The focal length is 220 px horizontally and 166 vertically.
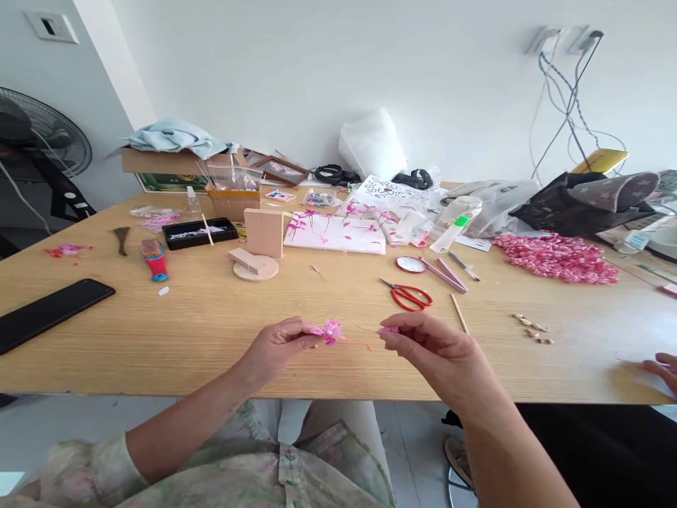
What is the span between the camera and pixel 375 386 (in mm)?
313

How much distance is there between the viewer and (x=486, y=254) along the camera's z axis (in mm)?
689

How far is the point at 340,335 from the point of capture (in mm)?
272

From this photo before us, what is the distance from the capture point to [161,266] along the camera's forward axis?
0.422 meters

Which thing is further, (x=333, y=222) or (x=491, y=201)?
(x=491, y=201)

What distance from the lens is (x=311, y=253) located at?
533 millimetres

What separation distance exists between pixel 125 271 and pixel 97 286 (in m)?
0.063

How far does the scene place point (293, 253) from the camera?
1.720 feet

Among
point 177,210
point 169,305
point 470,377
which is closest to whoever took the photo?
point 470,377

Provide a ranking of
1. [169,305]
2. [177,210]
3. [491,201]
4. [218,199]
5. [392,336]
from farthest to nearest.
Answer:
1. [491,201]
2. [177,210]
3. [218,199]
4. [169,305]
5. [392,336]

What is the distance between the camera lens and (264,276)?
0.444 meters

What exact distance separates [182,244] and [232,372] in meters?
0.419

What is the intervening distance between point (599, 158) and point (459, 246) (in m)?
0.830

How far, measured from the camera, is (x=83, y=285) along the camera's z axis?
0.345 metres

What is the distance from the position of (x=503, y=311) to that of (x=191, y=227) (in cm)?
76.0

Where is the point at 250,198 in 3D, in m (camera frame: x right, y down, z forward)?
(-0.247, -0.205, 0.585)

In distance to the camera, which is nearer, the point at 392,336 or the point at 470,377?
the point at 470,377

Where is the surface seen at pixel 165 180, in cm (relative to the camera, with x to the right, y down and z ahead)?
(-60.1, -33.9, 69.1)

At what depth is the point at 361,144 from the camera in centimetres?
99.2

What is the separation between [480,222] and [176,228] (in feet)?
3.032

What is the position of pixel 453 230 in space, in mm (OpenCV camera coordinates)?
(291, -81, 613)

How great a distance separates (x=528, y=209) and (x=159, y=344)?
117.1 cm

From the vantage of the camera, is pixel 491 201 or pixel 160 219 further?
pixel 491 201
